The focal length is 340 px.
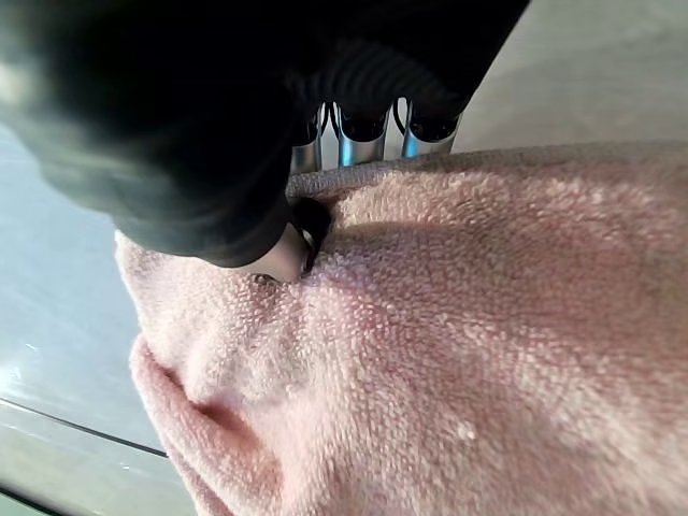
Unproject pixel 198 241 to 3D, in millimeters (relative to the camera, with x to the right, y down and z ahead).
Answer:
(-29, -7, 76)

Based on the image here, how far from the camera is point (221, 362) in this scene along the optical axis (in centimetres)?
11.4

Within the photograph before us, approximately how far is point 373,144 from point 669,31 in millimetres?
141

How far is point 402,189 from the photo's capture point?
0.100 m

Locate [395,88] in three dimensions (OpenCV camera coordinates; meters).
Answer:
(0.016, -0.045, 0.082)

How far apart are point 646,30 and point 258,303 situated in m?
0.190

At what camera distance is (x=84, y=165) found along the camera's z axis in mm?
52

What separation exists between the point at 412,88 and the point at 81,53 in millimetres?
69

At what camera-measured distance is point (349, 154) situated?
4.18 inches

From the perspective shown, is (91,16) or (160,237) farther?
(160,237)

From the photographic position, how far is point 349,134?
0.341 ft

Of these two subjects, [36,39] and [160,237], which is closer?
[36,39]

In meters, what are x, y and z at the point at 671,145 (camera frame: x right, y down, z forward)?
(0.104, -0.038, 0.101)

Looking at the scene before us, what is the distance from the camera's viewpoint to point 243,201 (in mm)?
69

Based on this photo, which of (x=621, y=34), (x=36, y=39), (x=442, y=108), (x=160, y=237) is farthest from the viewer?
(x=621, y=34)

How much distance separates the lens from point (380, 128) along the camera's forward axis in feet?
0.337

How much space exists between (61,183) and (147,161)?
18 mm

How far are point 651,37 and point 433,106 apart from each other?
0.404 ft

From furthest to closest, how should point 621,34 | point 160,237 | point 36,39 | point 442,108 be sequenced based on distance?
point 621,34 → point 442,108 → point 160,237 → point 36,39

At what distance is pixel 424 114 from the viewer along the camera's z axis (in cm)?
9.5

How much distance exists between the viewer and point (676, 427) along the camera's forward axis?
0.097 metres

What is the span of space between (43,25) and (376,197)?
3.15 inches
